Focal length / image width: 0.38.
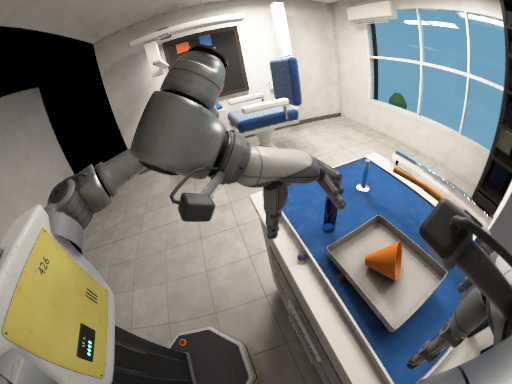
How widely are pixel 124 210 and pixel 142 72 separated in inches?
93.04

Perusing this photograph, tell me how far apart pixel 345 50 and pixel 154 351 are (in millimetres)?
5037

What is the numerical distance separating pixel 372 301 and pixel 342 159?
2554 mm

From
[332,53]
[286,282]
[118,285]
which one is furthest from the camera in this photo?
[332,53]

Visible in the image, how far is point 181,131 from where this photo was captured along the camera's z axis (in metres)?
0.161

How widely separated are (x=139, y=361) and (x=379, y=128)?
4436 millimetres

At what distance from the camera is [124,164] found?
366 millimetres

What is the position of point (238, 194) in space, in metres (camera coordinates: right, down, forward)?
(-0.213, 0.030, 2.335)

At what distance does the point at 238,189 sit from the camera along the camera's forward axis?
7.937 feet

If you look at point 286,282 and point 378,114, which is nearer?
point 286,282

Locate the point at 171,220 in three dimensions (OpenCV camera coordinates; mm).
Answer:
(-1015, 342, 2147)

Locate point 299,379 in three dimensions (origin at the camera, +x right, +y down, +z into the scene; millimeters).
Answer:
(263, 1133, 749)

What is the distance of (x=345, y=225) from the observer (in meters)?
0.583

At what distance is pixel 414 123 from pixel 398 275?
10.880 ft

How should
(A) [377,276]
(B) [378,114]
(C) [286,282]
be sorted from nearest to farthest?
(A) [377,276]
(C) [286,282]
(B) [378,114]

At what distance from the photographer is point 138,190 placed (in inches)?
114.85

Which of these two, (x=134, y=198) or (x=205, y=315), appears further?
(x=134, y=198)

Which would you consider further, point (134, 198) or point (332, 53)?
point (332, 53)

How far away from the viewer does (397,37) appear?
197.6cm

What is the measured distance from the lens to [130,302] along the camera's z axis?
1300 millimetres

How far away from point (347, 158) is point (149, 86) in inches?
137.65

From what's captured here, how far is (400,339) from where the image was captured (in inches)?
10.36

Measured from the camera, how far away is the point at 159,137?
154mm
